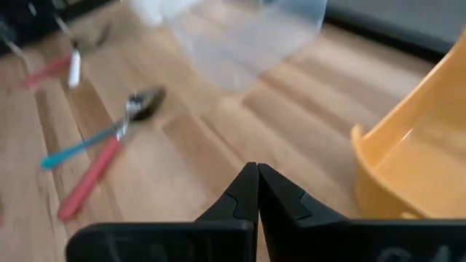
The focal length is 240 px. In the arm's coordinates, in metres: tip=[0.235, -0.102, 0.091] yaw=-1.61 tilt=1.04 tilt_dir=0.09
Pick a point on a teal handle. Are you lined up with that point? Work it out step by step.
Teal handle: at (51, 161)
Where the gripper would land if lowered vertically: (278, 235)
Gap right in the image ≈ -0.269 m
Gap up in the image ≈ 0.099 m
Image right, in the arm's axes = (cos(yaw), sin(yaw)) = (cos(-1.61), sin(-1.61)) = (-0.039, -0.999)
Image up, in the arm's axes = (-sin(yaw), cos(yaw)) = (0.999, -0.039)
Move = gap right × image right + gap up × image up = -0.269 × (-0.039, -0.999) + 0.099 × (0.999, -0.039) = (0.109, 0.265) m
Goal = tip + move = (0.235, -0.102) + (0.109, 0.265) = (0.344, 0.163) m
Length of the move = √(0.109² + 0.265²) = 0.287 m
Lined up (within 0.02 m)? 0.287 ≥ 0.02, so no
